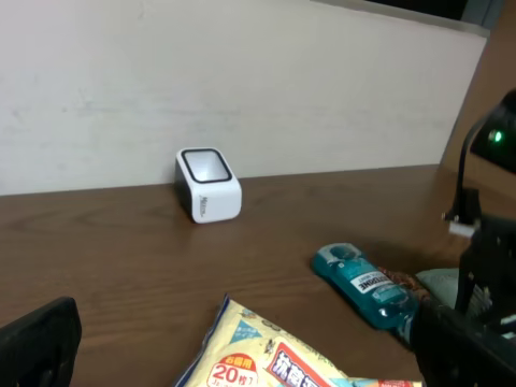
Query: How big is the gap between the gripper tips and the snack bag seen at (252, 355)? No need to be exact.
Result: 223 millimetres.
